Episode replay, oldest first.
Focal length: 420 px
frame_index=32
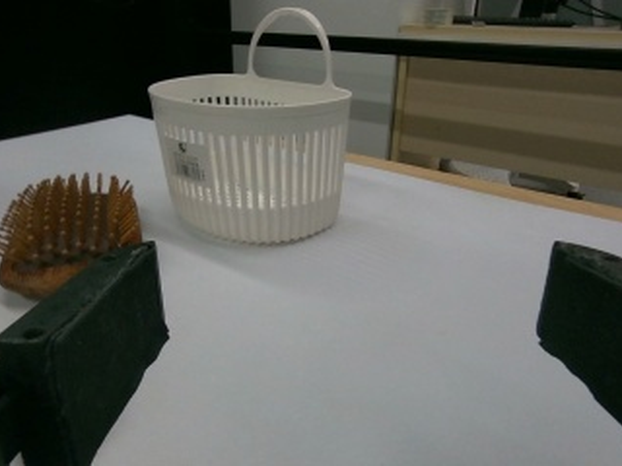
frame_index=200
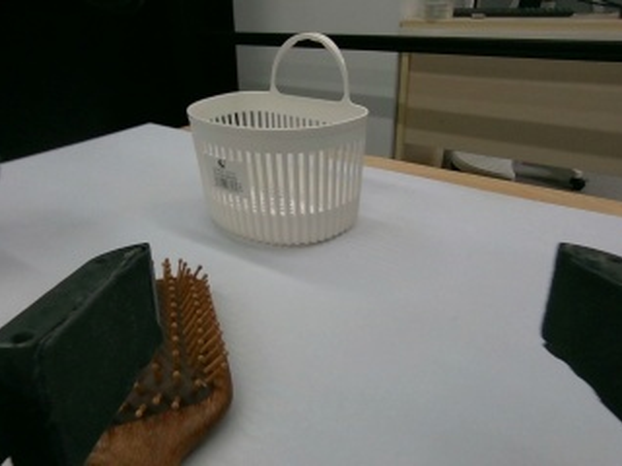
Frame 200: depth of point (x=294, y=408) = 21 cm
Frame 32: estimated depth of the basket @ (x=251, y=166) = 28 cm
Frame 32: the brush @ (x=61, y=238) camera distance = 25 cm
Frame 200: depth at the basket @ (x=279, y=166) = 32 cm
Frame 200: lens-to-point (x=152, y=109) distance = 127 cm
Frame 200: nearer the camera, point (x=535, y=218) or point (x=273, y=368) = point (x=273, y=368)
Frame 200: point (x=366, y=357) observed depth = 24 cm
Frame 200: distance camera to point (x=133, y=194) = 46 cm
